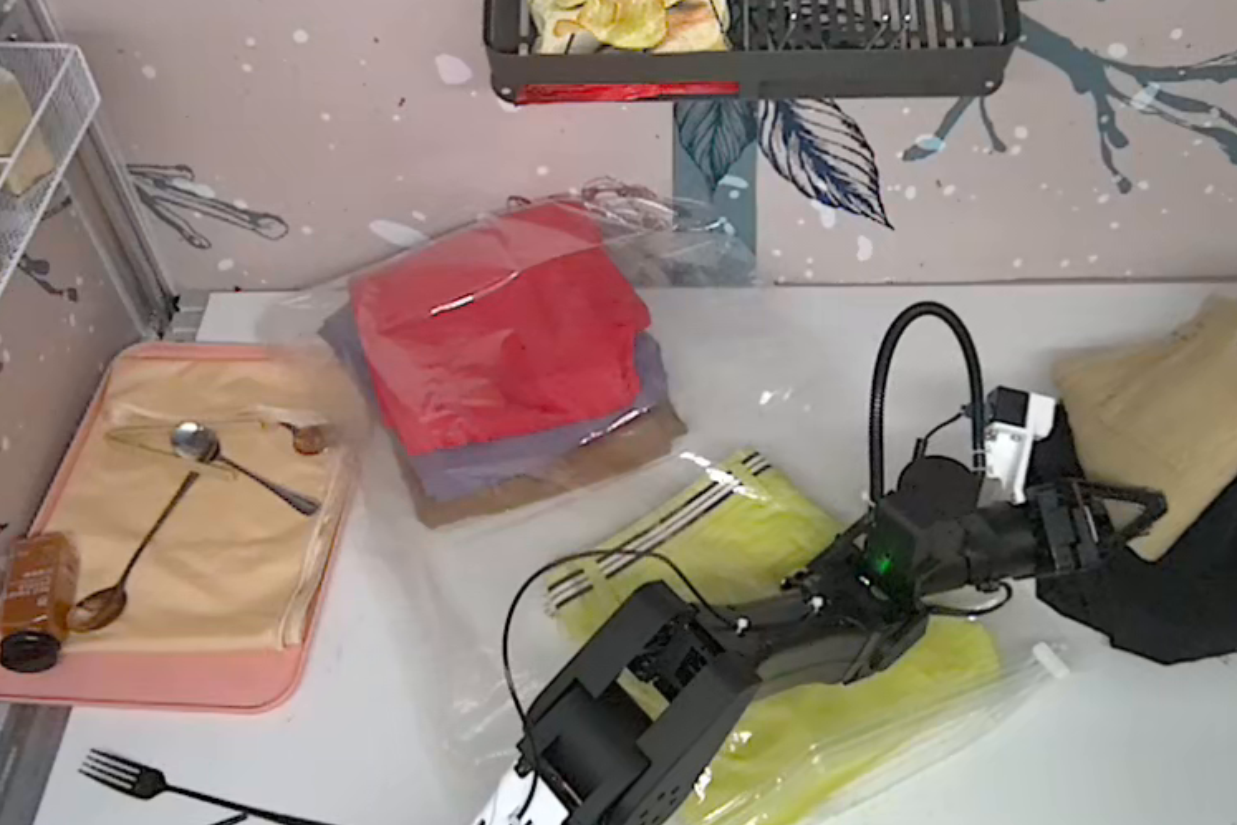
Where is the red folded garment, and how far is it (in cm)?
(515, 323), 107.6 cm
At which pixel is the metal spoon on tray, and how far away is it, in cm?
(206, 449), 109.5 cm
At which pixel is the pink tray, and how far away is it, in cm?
(186, 554), 103.3 cm
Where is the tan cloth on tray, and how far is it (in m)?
(209, 491), 1.078 m
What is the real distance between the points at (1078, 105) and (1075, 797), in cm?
62.9
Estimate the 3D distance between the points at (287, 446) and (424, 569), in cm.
21.7
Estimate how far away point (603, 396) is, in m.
1.039
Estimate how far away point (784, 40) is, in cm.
108.4
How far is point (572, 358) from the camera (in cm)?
105.3
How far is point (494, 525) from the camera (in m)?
1.054
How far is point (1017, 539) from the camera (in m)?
0.894
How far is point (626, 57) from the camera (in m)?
0.893
